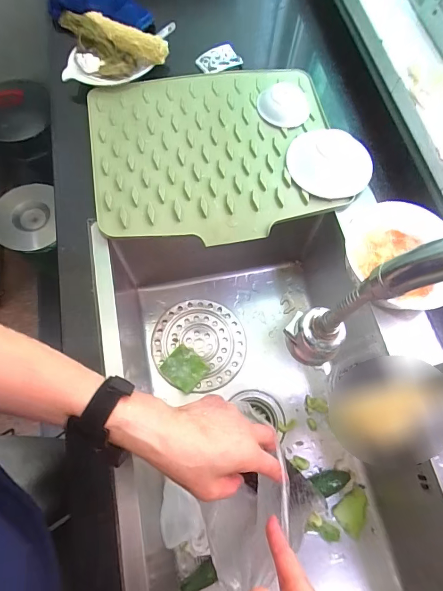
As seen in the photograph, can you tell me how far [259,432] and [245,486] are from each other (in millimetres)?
242

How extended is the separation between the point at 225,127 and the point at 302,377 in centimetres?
45.5

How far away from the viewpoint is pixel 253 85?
24.97 inches

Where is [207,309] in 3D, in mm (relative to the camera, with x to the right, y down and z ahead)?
(-27, 27, 686)

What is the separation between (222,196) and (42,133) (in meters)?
0.998

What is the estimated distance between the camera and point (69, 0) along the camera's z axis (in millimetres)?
680

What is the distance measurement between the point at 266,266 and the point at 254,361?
0.623ft

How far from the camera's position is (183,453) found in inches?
12.22

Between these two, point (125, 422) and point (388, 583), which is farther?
point (388, 583)

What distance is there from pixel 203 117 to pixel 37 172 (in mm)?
999

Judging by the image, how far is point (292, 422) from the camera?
0.624 metres

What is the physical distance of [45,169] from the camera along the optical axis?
1.331 m

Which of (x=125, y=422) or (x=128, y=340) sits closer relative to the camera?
(x=125, y=422)

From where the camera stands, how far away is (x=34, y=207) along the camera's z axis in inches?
46.21

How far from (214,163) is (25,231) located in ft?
2.784

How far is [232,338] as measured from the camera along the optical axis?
26.57 inches

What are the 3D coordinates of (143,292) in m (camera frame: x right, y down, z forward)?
(-0.149, -0.005, 0.687)

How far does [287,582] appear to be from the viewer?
0.293 metres

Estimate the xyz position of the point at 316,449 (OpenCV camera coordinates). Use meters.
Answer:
(0.161, 0.261, 0.610)

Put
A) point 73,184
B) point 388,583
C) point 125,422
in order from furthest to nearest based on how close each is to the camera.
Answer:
1. point 73,184
2. point 388,583
3. point 125,422

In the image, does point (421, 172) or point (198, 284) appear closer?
point (421, 172)

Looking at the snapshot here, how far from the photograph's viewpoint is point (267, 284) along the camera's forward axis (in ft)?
2.343

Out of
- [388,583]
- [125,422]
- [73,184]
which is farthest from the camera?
[73,184]
